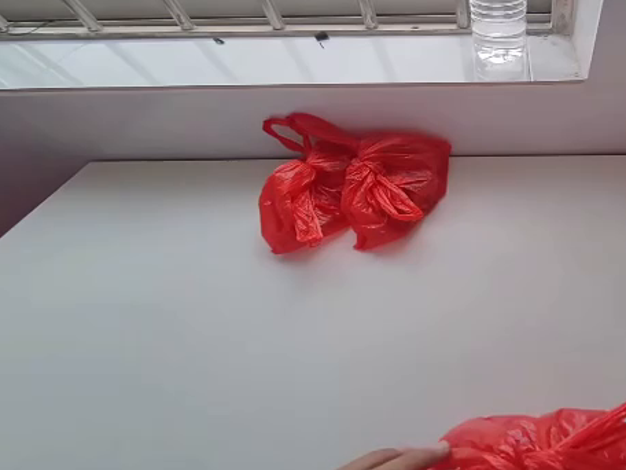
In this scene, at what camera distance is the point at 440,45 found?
21.49 inches

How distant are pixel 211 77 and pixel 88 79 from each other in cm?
20.8

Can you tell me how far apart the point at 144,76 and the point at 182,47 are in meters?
0.122

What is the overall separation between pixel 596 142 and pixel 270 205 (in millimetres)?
433

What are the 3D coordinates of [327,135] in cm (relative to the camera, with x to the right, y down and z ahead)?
(1.0, -16.2, 57.1)

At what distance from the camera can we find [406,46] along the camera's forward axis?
1.856 feet

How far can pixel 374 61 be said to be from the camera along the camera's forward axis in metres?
0.609

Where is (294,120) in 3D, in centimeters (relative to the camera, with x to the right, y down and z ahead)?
(-3.0, -18.8, 58.2)

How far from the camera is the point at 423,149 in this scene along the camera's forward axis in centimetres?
51.5

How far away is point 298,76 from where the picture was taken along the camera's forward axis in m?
0.679

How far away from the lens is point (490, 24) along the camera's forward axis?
1.307 ft

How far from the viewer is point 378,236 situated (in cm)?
51.5

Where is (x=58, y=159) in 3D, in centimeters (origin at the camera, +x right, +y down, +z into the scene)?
(-36.3, -16.5, 84.9)

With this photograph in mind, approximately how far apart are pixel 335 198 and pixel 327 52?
0.984 feet

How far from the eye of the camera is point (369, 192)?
0.519m

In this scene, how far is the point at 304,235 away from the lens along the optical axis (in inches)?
20.05
